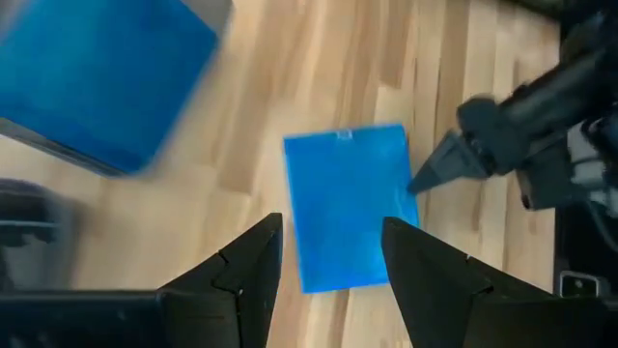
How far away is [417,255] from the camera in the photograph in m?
0.081

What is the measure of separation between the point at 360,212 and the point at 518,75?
358mm

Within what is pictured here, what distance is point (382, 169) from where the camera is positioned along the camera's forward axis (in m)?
0.350

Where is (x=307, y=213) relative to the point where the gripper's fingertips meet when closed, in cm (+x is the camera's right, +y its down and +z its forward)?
(-1.4, 1.9, 22.8)

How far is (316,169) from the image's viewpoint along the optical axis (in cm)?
34.3

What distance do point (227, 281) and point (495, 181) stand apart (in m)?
0.471

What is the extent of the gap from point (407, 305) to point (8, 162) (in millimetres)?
356

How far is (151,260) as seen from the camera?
301 millimetres

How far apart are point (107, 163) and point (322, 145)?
20.6cm

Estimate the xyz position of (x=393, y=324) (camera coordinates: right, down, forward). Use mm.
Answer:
(97, 173, 367)

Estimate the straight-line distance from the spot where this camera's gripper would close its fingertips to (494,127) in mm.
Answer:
190

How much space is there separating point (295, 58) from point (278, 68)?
0.026m

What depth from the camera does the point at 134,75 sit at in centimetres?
26.3

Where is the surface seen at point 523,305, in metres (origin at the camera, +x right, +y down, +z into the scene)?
(0.034, 0.020, 0.049)

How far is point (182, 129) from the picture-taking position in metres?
0.325

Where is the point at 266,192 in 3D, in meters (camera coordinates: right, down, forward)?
(-0.050, 0.017, 0.343)

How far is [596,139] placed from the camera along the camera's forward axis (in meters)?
0.217

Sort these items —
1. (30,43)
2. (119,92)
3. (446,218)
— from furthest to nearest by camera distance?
(446,218) > (119,92) > (30,43)

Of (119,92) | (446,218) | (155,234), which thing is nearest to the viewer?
(119,92)

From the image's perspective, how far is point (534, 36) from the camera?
1.647 ft

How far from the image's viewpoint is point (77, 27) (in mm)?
230

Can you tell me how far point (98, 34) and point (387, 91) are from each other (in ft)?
1.026

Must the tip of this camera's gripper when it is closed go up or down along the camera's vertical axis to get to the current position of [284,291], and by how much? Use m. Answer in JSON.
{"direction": "down", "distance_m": 0.103}

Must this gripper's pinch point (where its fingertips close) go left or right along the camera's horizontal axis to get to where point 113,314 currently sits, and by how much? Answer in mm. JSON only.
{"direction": "left", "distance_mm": 32}

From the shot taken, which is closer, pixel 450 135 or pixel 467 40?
pixel 450 135

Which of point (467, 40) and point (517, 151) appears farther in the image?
point (467, 40)

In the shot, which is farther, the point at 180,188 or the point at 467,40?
the point at 467,40
